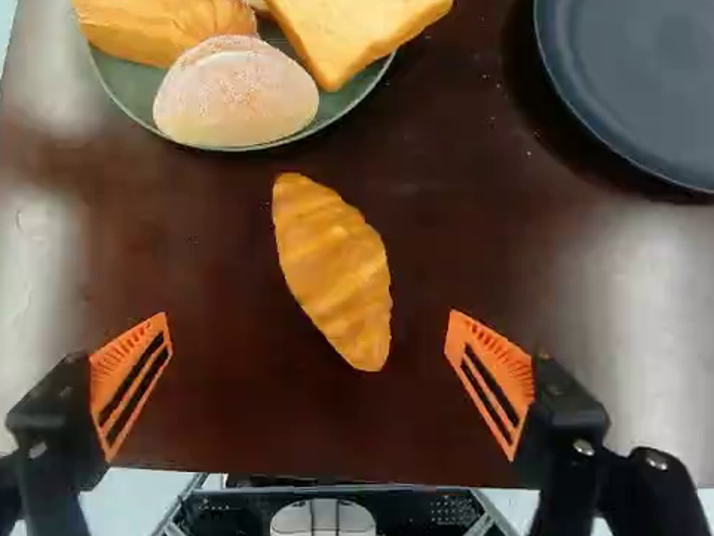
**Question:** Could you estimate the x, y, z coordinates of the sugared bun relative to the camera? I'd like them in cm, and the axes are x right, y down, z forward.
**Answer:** -4.6, -9.6, 21.7

